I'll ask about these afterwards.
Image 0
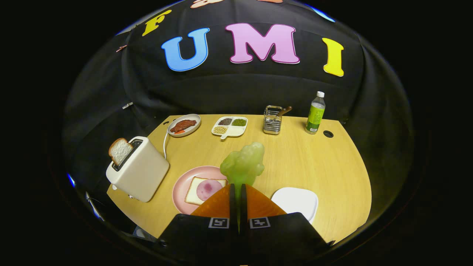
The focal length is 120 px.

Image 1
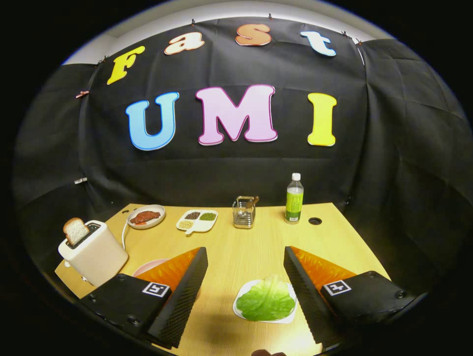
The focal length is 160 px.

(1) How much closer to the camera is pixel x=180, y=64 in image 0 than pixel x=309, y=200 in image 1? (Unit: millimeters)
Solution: 299 mm
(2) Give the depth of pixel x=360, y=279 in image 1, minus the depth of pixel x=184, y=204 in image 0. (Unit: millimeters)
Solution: -213 mm
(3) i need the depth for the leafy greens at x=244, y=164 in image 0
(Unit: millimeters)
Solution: About 164 mm
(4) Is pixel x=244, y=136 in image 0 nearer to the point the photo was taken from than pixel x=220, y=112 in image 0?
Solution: Yes
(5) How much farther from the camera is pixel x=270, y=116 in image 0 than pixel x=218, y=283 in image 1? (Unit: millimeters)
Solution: 139 mm
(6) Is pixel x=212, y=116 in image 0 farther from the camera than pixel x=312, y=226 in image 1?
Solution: Yes
